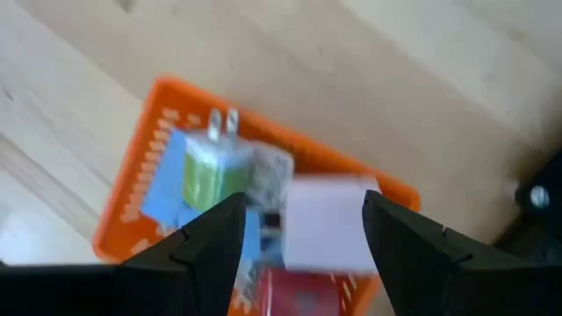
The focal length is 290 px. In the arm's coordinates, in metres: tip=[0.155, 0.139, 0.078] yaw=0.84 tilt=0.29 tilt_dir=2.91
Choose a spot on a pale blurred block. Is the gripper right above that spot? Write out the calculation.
Pale blurred block: at (325, 219)
Where the gripper would land: (309, 193)
Error right in the image: about 0.007 m
Error up in the image: about -0.011 m
Image right, in the arm's axes = (cos(yaw), sin(yaw)) = (cos(0.84), sin(0.84)) = (0.667, 0.745)
Image up, in the arm's axes = (-sin(yaw), cos(yaw)) = (-0.745, 0.667)
Move = error right * image right + error up * image up = 0.007 * (0.667, 0.745) + (-0.011) * (-0.745, 0.667) = (0.013, -0.002) m
Target = tip + move = (0.155, 0.139) + (0.013, -0.002) = (0.168, 0.137) m
Distance to move = sqrt(0.013^2 + (-0.002)^2) = 0.013 m
Lined up (within 0.02 m)? 0.013 < 0.02, so yes
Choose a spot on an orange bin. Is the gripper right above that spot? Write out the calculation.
Orange bin: at (140, 179)
Where the gripper would land: (309, 193)
Error right in the image: about -0.099 m
Error up in the image: about -0.002 m
Image right, in the arm's axes = (cos(yaw), sin(yaw)) = (cos(0.84), sin(0.84)) = (0.667, 0.745)
Image up, in the arm's axes = (-sin(yaw), cos(yaw)) = (-0.745, 0.667)
Move = error right * image right + error up * image up = -0.099 * (0.667, 0.745) + (-0.002) * (-0.745, 0.667) = (-0.065, -0.075) m
Target = tip + move = (0.155, 0.139) + (-0.065, -0.075) = (0.090, 0.064) m
Distance to move = sqrt((-0.065)^2 + (-0.075)^2) = 0.099 m
Lined up (within 0.02 m)? 0.099 >= 0.02, so no
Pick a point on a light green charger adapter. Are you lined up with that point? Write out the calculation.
Light green charger adapter: at (211, 167)
Where the gripper would land: (309, 193)
Error right in the image: about -0.048 m
Error up in the image: about 0.010 m
Image right, in the arm's axes = (cos(yaw), sin(yaw)) = (cos(0.84), sin(0.84)) = (0.667, 0.745)
Image up, in the arm's axes = (-sin(yaw), cos(yaw)) = (-0.745, 0.667)
Move = error right * image right + error up * image up = -0.048 * (0.667, 0.745) + 0.010 * (-0.745, 0.667) = (-0.039, -0.029) m
Target = tip + move = (0.155, 0.139) + (-0.039, -0.029) = (0.116, 0.110) m
Distance to move = sqrt((-0.039)^2 + (-0.029)^2) = 0.049 m
Lined up (within 0.02 m)? 0.049 >= 0.02, so no
